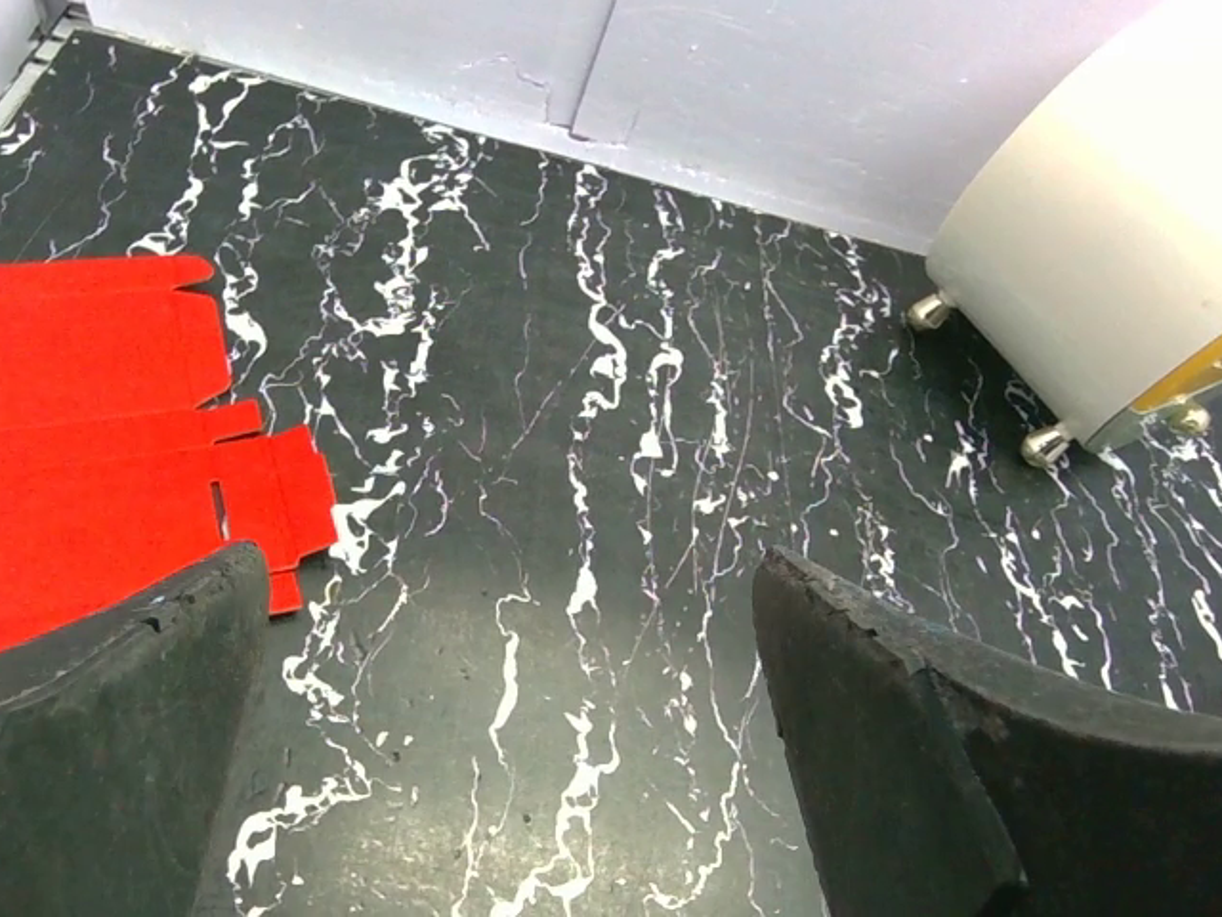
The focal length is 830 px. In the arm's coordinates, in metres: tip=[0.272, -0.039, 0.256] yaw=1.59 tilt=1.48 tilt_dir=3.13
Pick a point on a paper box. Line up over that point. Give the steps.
Paper box: at (42, 469)
Going straight down, the gripper lands at: (366, 827)
Offset right in the image ≈ -0.170 m
Offset up in the image ≈ 0.151 m
Image right, in the arm's axes = (cos(yaw), sin(yaw)) = (cos(1.59), sin(1.59)) = (-0.019, 1.000)
Image up, in the arm's axes = (-sin(yaw), cos(yaw)) = (-1.000, -0.019)
Move = offset right × image right + offset up × image up = -0.170 × (-0.019, 1.000) + 0.151 × (-1.000, -0.019) = (-0.148, -0.173) m
New position = tip + move = (0.272, -0.039) + (-0.148, -0.173) = (0.124, -0.212) m
Distance to move = √((-0.148)² + (-0.173)²) = 0.228 m
Lined up before moving (within 0.02 m)? 0.228 ≥ 0.02, so no
